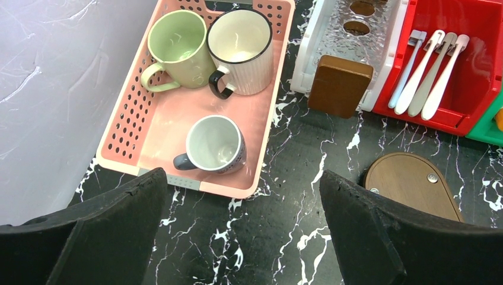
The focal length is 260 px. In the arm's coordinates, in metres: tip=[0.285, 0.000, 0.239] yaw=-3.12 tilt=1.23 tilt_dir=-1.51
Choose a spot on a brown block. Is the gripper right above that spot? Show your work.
Brown block: at (343, 76)
Where the gripper would land: (261, 211)
Gap right in the image: about 0.099 m
Gap up in the image: about 0.134 m
Image right, in the arm's axes = (cos(yaw), sin(yaw)) = (cos(-3.12), sin(-3.12)) = (-1.000, -0.022)
Image up, in the arm's axes = (-sin(yaw), cos(yaw)) = (0.022, -1.000)
Move = gap right * image right + gap up * image up = 0.099 * (-1.000, -0.022) + 0.134 * (0.022, -1.000) = (-0.096, -0.136) m
Goal = tip + move = (0.285, 0.000) + (-0.096, -0.136) = (0.189, -0.136) m
Distance to move = sqrt((-0.096)^2 + (-0.136)^2) = 0.166 m
Lined up (within 0.02 m)? 0.166 >= 0.02, so no
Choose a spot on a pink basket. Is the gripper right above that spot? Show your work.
Pink basket: at (152, 119)
Where the gripper would land: (261, 211)
Gap right in the image: about -0.174 m
Gap up in the image: about 0.148 m
Image right, in the arm's axes = (cos(yaw), sin(yaw)) = (cos(-3.12), sin(-3.12)) = (-1.000, -0.022)
Image up, in the arm's axes = (-sin(yaw), cos(yaw)) = (0.022, -1.000)
Move = gap right * image right + gap up * image up = -0.174 * (-1.000, -0.022) + 0.148 * (0.022, -1.000) = (0.177, -0.144) m
Goal = tip + move = (0.285, 0.000) + (0.177, -0.144) = (0.462, -0.144) m
Distance to move = sqrt(0.177^2 + (-0.144)^2) = 0.228 m
Lined up (within 0.02 m)? 0.228 >= 0.02, so no
